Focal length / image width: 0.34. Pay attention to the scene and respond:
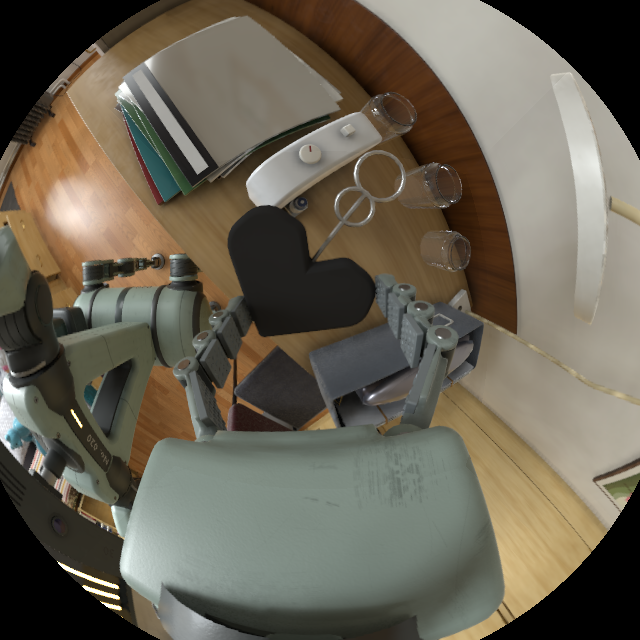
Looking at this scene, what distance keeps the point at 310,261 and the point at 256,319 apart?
0.059 meters

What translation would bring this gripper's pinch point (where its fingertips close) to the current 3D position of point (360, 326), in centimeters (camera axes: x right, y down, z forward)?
(9.2, 2.5, 30.1)

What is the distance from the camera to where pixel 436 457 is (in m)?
0.032

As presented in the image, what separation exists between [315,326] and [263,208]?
9.1 centimetres

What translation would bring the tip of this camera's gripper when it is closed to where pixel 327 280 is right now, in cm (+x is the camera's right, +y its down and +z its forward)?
(1.1, -1.5, -0.9)

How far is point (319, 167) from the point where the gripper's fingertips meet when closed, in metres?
0.164

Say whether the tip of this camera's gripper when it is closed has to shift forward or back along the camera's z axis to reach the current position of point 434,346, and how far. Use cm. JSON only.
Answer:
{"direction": "back", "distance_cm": 7.0}

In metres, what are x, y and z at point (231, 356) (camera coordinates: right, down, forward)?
(-0.055, 0.023, 0.124)

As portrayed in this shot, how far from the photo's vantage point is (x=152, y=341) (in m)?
0.465

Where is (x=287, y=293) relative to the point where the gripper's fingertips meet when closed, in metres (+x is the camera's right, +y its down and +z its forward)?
(-0.016, -0.007, -0.004)

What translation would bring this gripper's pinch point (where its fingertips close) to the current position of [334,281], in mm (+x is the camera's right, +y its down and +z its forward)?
(16, -14, -8)

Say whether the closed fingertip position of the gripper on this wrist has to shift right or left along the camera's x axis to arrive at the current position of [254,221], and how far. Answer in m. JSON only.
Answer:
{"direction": "left", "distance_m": 0.033}

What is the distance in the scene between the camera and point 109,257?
2.683 feet

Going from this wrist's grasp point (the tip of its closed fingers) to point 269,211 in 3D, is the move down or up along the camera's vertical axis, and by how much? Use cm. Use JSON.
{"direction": "up", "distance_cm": 5.3}

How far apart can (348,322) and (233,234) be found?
0.334 feet

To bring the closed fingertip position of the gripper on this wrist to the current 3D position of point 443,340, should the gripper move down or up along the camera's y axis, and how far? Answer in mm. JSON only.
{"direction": "down", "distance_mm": 20}

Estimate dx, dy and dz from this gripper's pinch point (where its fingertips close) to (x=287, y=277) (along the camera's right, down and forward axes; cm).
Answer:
(-1.5, -1.7, -1.1)

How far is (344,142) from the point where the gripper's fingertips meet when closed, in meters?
0.202

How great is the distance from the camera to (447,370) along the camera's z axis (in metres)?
0.086

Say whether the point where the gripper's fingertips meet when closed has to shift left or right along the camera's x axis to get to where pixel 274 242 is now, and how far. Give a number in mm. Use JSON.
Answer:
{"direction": "left", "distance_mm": 21}
